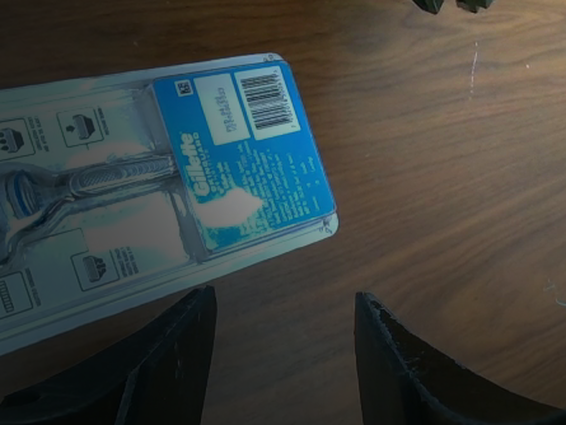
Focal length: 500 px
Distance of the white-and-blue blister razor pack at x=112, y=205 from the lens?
0.225 meters
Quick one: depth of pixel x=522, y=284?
0.326 meters
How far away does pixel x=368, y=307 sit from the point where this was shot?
0.125 meters
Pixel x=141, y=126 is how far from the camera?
0.235 meters
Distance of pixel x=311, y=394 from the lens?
0.249 meters
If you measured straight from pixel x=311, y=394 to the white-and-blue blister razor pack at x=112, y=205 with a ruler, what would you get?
0.134 meters
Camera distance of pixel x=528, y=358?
0.316 meters
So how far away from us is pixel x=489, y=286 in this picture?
0.312 meters
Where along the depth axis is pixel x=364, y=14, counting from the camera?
0.305 meters
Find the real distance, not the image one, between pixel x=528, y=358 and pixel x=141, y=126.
0.278 meters
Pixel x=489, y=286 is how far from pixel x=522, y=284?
0.033 meters
